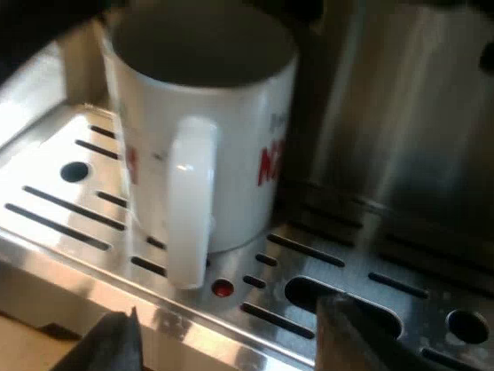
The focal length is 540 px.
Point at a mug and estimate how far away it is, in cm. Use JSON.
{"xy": [219, 133], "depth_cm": 23.2}
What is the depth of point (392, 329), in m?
0.268
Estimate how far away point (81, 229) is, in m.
0.295
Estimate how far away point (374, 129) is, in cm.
28.6
